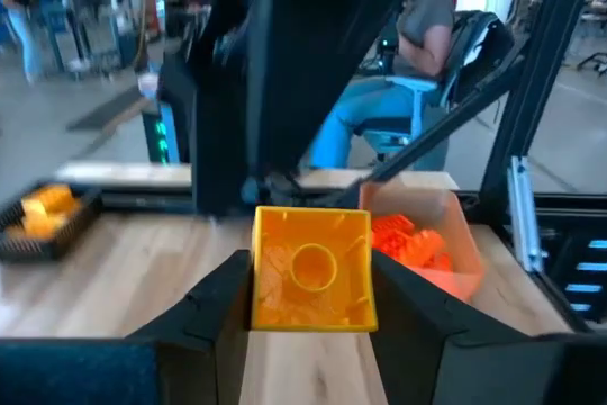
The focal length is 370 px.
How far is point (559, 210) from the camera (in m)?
0.543
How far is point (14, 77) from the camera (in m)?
5.159
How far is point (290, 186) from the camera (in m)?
0.578
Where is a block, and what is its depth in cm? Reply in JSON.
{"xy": [311, 270], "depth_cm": 9.7}
